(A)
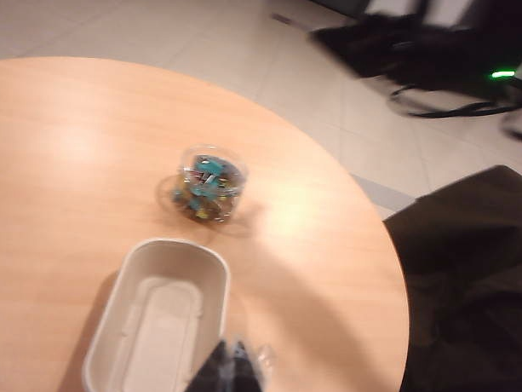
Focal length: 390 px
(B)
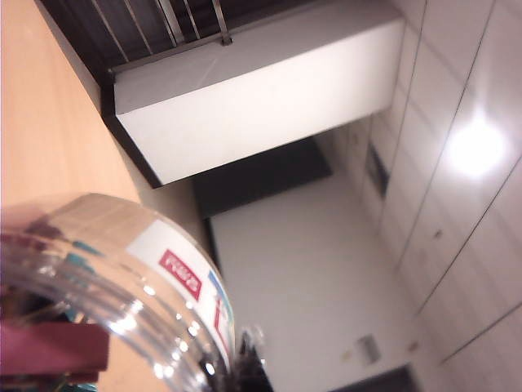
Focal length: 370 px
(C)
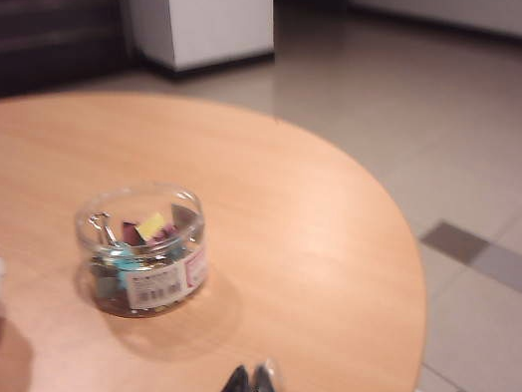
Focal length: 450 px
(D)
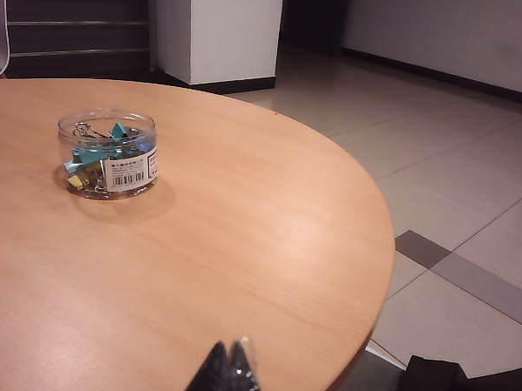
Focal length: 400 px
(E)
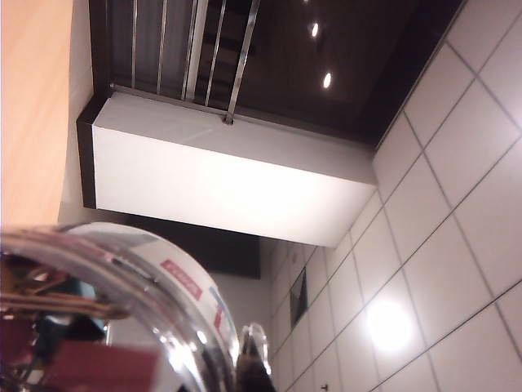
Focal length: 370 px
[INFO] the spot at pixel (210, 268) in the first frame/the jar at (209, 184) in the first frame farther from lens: The jar at (209, 184) in the first frame
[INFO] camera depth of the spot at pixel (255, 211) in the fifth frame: 337.6 centimeters
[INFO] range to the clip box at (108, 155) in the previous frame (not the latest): 40.4 centimeters
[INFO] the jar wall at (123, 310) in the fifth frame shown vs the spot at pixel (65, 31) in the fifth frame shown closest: The jar wall at (123, 310) in the fifth frame shown
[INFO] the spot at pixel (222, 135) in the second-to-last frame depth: 60.4 centimeters
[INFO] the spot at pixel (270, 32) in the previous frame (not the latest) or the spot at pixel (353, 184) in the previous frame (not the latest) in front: The spot at pixel (353, 184) in the previous frame (not the latest)
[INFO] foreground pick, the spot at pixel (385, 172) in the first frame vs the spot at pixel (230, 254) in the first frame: The spot at pixel (230, 254) in the first frame
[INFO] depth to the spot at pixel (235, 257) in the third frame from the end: 42.5 centimeters
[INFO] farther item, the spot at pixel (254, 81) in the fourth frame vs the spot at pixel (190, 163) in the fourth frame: The spot at pixel (254, 81) in the fourth frame
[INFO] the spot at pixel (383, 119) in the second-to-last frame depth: 314.9 centimeters
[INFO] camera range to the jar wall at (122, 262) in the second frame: 8.5 centimeters
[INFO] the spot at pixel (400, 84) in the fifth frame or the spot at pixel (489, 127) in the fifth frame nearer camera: The spot at pixel (489, 127) in the fifth frame
